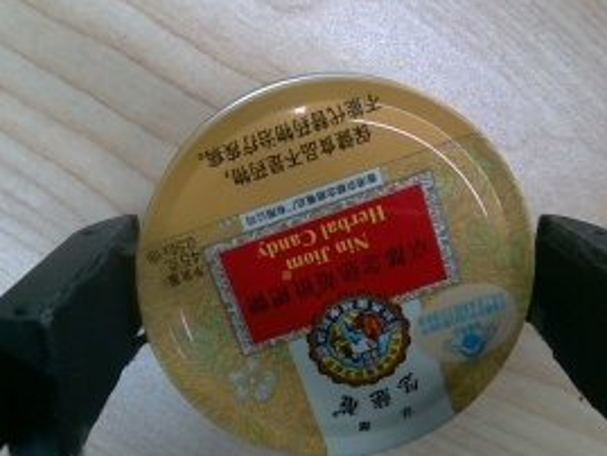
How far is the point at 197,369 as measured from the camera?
0.076m

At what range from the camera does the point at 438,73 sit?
0.329 ft

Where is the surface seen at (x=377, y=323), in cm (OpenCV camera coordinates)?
(1.1, 1.5, 7.6)

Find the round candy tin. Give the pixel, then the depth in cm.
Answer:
(335, 272), 7.4 cm

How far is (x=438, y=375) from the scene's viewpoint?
0.079 meters

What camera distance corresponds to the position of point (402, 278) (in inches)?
2.95

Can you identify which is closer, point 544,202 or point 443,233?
point 443,233

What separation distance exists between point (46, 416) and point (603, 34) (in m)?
0.121

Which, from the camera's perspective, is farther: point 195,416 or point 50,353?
point 195,416

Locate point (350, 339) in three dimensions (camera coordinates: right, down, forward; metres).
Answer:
(0.007, 0.017, 0.077)

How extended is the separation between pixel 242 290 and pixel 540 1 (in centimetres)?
8.3

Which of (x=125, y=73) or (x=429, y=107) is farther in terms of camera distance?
(x=125, y=73)

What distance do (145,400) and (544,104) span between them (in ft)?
0.361

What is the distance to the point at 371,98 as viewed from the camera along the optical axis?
7.0cm

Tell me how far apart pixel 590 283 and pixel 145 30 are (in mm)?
90

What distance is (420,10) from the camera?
0.318 ft

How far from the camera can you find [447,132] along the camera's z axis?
7.2 centimetres

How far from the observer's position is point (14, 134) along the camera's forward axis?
9.7 centimetres
